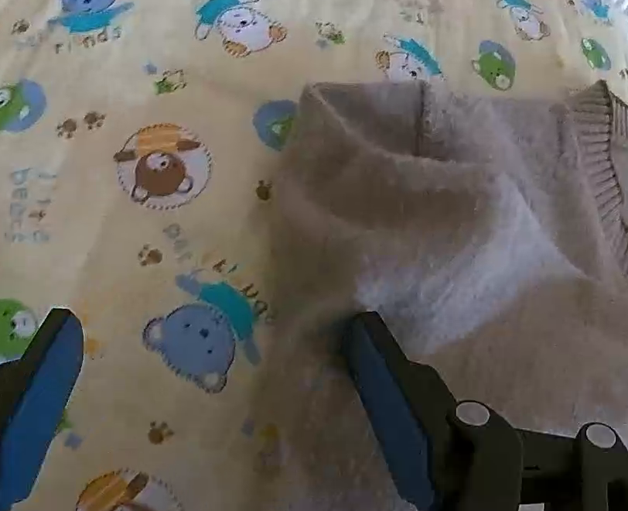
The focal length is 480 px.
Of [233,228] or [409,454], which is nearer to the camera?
[409,454]

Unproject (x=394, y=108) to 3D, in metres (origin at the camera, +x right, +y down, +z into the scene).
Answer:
(0.028, -0.047, 0.153)

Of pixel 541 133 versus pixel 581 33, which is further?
pixel 581 33

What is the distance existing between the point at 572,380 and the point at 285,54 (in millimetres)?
159

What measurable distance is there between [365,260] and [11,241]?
109 mm

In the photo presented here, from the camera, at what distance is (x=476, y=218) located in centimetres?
13.3

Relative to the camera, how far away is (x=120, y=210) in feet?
0.473

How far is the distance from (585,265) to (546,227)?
0.077ft

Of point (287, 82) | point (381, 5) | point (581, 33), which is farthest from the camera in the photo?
point (581, 33)

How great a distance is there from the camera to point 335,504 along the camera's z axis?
11.9cm

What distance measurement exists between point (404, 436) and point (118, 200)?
0.113 metres

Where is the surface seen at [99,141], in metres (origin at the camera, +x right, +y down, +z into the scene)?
(-0.073, -0.038, 0.148)

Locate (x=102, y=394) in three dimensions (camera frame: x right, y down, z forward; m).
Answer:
(-0.059, 0.042, 0.125)

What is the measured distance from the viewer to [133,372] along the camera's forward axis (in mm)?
131

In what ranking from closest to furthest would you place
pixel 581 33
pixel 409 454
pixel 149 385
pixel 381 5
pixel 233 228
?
pixel 409 454 < pixel 149 385 < pixel 233 228 < pixel 381 5 < pixel 581 33

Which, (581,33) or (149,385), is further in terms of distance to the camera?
(581,33)

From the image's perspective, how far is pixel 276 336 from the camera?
144mm

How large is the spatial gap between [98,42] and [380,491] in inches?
7.10

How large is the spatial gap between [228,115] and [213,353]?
8.3cm

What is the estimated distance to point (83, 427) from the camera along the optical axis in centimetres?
12.0

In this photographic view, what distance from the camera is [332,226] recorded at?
5.48 inches

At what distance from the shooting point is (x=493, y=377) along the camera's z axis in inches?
5.14

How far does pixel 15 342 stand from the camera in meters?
0.122
